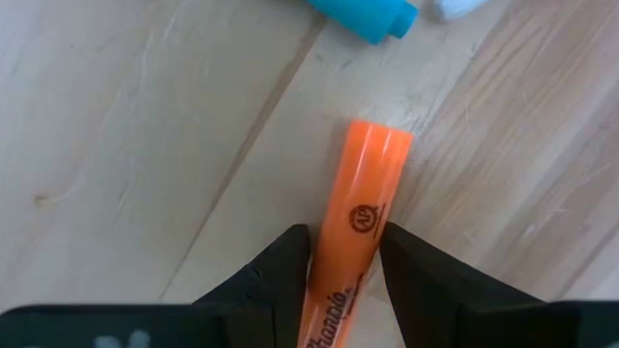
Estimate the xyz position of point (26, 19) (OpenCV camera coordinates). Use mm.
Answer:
(-74, -40, 85)

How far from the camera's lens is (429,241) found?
99mm

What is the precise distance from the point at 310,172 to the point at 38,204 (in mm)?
80

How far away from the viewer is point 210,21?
86mm

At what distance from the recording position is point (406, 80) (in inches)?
3.52

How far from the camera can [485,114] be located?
0.300 ft

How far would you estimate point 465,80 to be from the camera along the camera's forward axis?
3.53 inches

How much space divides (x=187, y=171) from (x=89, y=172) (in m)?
0.028

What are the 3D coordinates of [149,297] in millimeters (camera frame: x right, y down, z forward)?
(-50, 38, 101)

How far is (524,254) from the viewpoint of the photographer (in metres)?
0.100

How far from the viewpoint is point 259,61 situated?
8.8 centimetres

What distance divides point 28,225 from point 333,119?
9.5 centimetres

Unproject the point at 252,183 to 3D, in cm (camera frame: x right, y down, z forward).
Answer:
(-1.6, 0.3, 9.4)

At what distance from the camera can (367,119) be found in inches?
3.59

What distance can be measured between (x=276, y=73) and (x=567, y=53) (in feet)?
0.263

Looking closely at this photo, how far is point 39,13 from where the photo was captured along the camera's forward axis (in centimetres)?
8.4

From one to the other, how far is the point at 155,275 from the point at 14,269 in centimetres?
4.2

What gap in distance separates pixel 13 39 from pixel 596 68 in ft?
0.518
